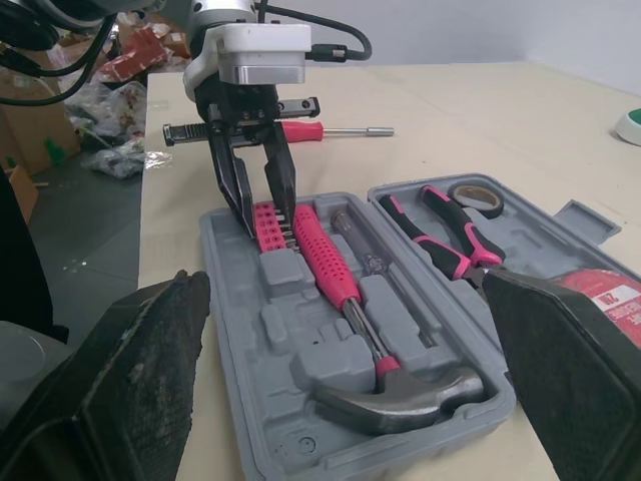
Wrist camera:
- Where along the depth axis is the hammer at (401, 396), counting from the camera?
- 17.0 cm.
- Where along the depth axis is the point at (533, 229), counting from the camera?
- 29.2 cm.
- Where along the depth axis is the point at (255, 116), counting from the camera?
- 26.4 cm.
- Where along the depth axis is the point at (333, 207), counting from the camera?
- 29.7 cm.
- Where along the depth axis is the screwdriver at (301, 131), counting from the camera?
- 43.3 cm.
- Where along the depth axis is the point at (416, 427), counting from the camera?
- 16.5 cm.
